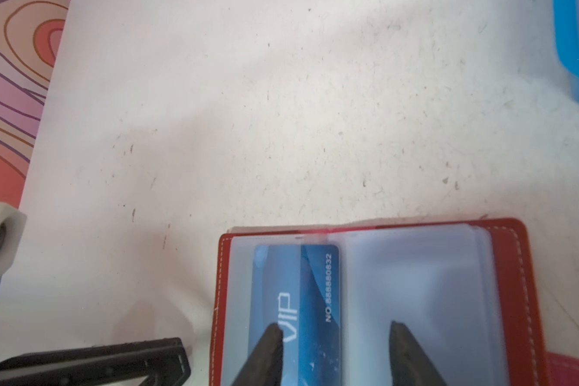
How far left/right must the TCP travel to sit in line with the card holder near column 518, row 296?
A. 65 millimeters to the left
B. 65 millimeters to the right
B. 65 millimeters to the right

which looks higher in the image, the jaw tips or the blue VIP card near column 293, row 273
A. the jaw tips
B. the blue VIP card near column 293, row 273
B. the blue VIP card near column 293, row 273

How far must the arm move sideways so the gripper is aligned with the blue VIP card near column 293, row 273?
17 millimeters to the left.

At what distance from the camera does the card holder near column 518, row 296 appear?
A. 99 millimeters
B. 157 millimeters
A. 99 millimeters

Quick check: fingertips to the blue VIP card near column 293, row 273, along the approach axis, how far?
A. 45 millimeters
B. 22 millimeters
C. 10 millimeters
A. 45 millimeters

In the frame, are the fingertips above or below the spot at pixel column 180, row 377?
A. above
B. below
A. above

